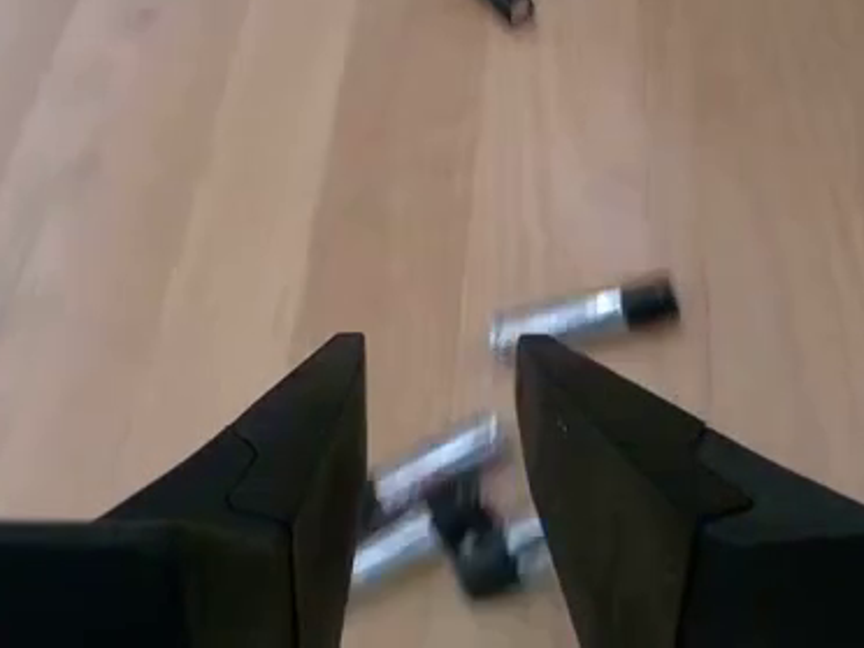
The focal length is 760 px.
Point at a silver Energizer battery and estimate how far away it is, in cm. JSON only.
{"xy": [616, 310], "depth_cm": 16.8}
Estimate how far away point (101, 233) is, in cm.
25.2
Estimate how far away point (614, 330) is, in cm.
17.0
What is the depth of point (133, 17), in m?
0.308
